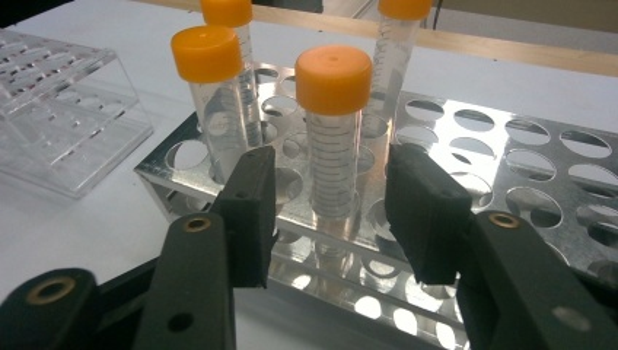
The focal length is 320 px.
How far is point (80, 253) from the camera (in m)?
0.192
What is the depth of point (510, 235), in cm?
6.7
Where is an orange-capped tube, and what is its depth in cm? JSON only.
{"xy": [333, 67], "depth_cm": 8.2}
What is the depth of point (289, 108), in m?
0.161
